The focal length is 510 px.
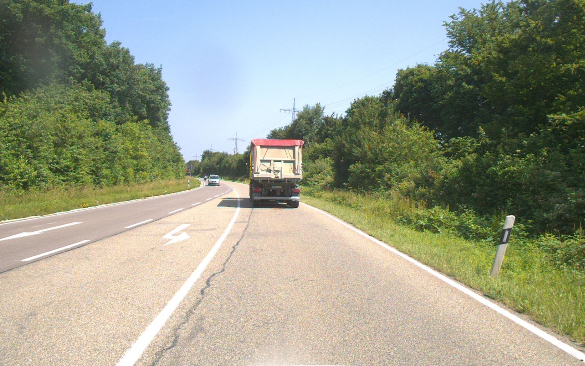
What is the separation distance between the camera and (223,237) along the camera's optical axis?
42.3 ft

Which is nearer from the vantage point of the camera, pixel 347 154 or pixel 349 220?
pixel 349 220

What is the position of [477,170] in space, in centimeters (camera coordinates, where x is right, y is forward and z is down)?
(713, 1935, -44)

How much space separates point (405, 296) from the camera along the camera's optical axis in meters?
6.77

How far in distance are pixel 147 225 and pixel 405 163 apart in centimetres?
2097

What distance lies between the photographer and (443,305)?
635cm

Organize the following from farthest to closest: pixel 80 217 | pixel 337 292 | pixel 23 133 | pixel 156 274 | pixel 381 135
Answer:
pixel 381 135 > pixel 23 133 > pixel 80 217 > pixel 156 274 > pixel 337 292

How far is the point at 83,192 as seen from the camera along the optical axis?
2894cm

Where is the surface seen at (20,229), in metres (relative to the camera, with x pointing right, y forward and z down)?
(-7.50, 14.03, 1.21)

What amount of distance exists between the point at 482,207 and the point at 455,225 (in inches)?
154

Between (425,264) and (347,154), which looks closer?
(425,264)

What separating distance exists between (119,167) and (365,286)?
40666mm

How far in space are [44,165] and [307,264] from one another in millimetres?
23689

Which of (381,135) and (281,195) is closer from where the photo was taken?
(281,195)

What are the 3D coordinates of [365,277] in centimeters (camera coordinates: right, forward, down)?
(116, 801, 143)

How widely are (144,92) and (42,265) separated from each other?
224ft

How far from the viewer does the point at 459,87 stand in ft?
147

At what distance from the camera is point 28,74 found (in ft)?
142

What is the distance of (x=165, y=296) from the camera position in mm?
6514

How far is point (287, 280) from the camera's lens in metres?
7.68

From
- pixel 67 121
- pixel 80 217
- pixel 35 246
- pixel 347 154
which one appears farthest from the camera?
pixel 347 154

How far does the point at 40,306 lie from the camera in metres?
5.91

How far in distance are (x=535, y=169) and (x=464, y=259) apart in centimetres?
851
